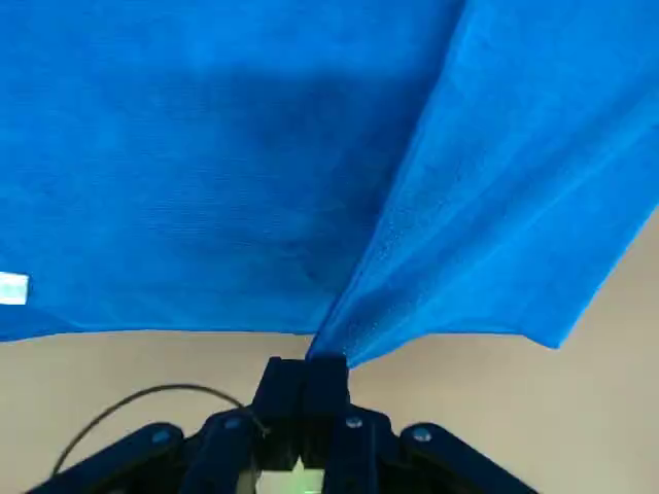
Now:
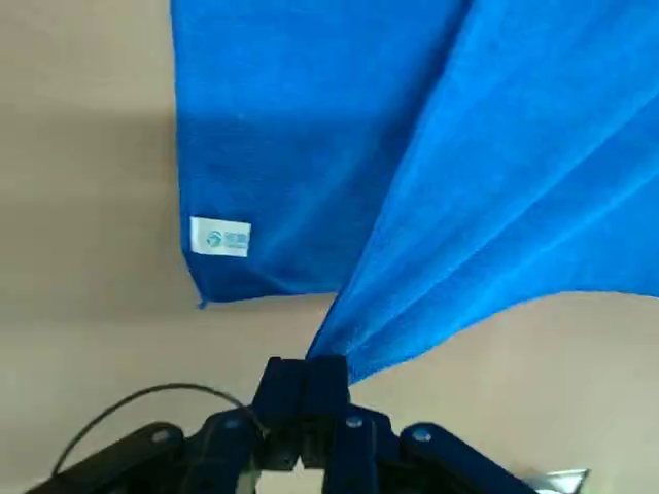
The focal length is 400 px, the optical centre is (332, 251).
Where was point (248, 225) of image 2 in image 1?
[25, 277]
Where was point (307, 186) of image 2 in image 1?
[68, 248]
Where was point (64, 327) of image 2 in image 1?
out of view
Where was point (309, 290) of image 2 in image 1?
[100, 330]
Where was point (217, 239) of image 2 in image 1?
out of view
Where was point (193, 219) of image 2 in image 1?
out of view
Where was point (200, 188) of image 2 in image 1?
out of view
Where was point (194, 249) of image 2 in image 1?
out of view
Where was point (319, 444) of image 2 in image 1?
on the gripper
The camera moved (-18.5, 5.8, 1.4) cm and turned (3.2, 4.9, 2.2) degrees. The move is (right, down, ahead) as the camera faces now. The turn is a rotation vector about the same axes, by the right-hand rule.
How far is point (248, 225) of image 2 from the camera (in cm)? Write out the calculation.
Same point in image 1: (25, 277)
Lens distortion: small
Corrected for the turn = (25, 277) rotated by (-3.2, -4.9, -2.2) degrees = (-34, 316)
Parallax in x = -34 - 248 = -282 px
Pixels from centre = -34 - 332 = -366 px
Depth = (focal length * move right - pixels from centre * move ahead) / parallax = (400 * (-18.5) - (-366) * 1.4) / (-282) = (-7400 - (-512.4)) / (-282) = -6887.6 / (-282) = 24.4 cm
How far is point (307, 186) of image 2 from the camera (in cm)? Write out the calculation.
Same point in image 1: (68, 248)
Lens distortion: small
Corrected for the turn = (68, 248) rotated by (-3.2, -4.9, -2.2) degrees = (16, 282)
Parallax in x = 16 - 307 = -291 px
Pixels from centre = 16 - 332 = -316 px
Depth = (focal length * move right - pixels from centre * move ahead) / parallax = (400 * (-18.5) - (-316) * 1.4) / (-291) = (-7400 - (-442.4)) / (-291) = -6957.6 / (-291) = 23.9 cm
